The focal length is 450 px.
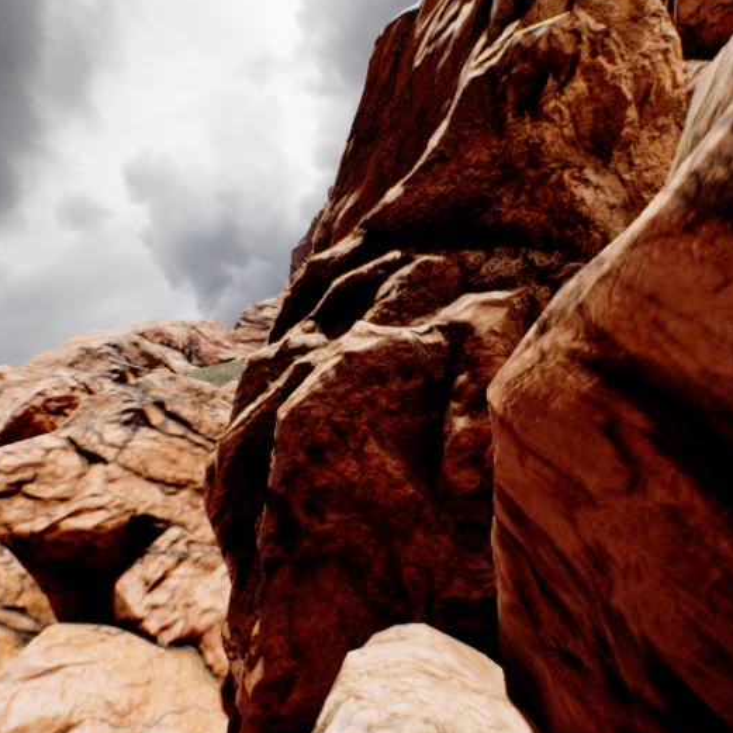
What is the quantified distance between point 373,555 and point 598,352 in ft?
19.3

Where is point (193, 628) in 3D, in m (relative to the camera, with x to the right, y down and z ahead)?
(-7.47, 11.33, 18.90)

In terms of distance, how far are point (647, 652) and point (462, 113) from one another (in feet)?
39.9

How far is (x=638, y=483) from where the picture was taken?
12.4 ft

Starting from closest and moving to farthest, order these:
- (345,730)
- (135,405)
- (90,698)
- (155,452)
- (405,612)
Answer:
(345,730) → (405,612) → (90,698) → (155,452) → (135,405)

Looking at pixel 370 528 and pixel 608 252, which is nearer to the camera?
pixel 608 252

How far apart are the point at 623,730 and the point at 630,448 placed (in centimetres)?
246

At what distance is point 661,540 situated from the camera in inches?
141

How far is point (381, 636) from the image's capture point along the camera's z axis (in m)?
6.35

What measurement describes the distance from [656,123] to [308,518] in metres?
13.8

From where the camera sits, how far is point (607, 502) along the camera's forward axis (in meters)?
3.99

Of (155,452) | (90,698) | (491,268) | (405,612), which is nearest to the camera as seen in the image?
(405,612)

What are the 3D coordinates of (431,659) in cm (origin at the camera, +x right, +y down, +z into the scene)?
(82, 370, 550)

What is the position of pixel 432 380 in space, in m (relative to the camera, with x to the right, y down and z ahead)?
(1.31, 0.30, 8.92)

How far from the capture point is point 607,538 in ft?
13.1

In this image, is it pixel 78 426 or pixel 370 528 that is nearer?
pixel 370 528

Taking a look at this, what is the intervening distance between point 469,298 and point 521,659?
6.44m

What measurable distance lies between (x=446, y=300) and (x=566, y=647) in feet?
24.9

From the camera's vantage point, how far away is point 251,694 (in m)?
7.81

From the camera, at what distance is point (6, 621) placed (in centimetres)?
1820

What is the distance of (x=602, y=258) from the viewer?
446cm

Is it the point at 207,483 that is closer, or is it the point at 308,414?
the point at 308,414

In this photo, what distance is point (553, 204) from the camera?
1144cm
